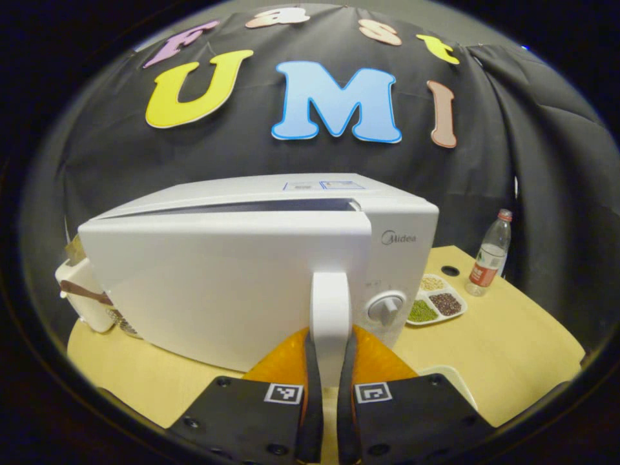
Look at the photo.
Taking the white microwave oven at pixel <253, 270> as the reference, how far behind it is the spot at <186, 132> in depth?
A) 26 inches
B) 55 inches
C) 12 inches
C

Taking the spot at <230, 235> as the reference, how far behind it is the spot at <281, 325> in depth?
1 inch

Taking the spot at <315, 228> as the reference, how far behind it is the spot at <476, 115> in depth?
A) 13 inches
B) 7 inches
A

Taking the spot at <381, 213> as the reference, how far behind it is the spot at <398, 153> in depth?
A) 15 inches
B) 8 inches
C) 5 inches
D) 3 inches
A

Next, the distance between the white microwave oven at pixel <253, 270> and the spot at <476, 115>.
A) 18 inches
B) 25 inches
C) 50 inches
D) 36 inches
D

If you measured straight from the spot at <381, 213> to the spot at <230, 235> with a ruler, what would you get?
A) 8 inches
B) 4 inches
B

